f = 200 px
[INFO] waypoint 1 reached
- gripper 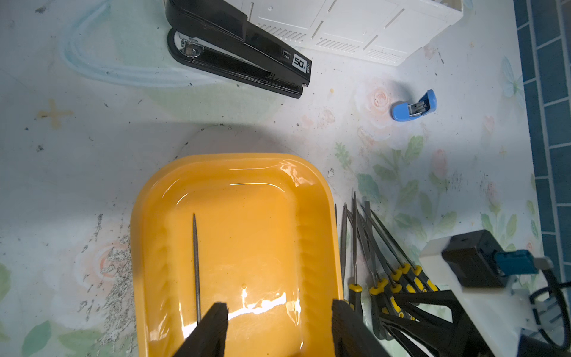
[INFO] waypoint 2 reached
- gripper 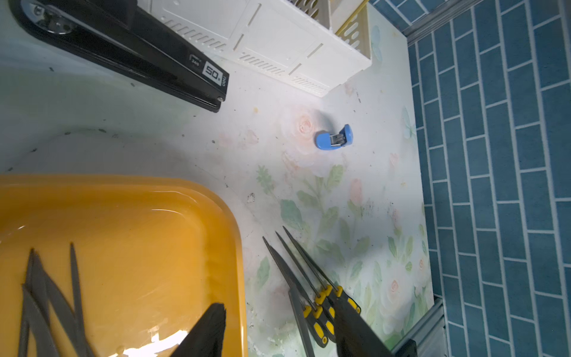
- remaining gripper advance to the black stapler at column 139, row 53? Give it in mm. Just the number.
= 125
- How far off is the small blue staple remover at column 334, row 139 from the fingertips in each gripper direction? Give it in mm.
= right: 91, up: 10 and forward: 263
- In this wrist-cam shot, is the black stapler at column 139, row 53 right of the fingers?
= No
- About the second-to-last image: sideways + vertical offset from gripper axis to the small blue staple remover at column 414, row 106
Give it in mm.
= right: 208 and up: 57
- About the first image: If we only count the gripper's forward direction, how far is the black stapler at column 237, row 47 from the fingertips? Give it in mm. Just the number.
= 162
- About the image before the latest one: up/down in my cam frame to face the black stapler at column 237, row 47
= up
